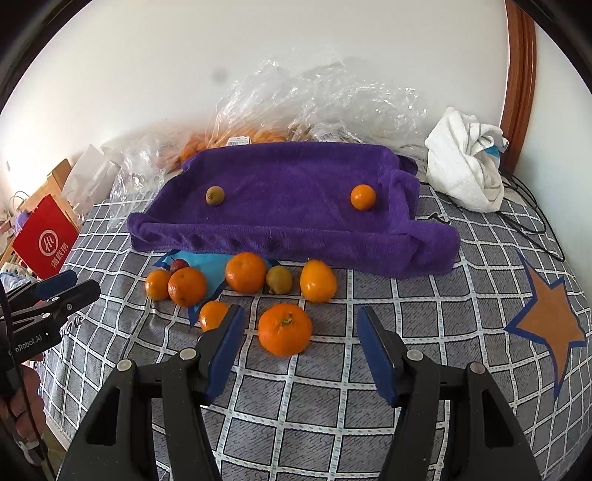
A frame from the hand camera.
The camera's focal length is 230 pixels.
If a point cloud filter discards everything nearer than a cutoff distance, which of the small orange @ (362, 197) or the large orange @ (284, 326) could survive while the other is cut?
Answer: The small orange.
Hit the white cloth @ (461, 171) sideways toward the farthest side edge of the frame. Which way is that, right or left?
Answer: Left.
Suppose a sound pulse were emitted from the camera. Which would it hit sooner, the small orange @ (362, 197) or the large orange @ (284, 326)?
Answer: The large orange.
Which side of centre, left or right, is the only one the part of the white cloth @ (461, 171) is absent from?
Answer: Left.
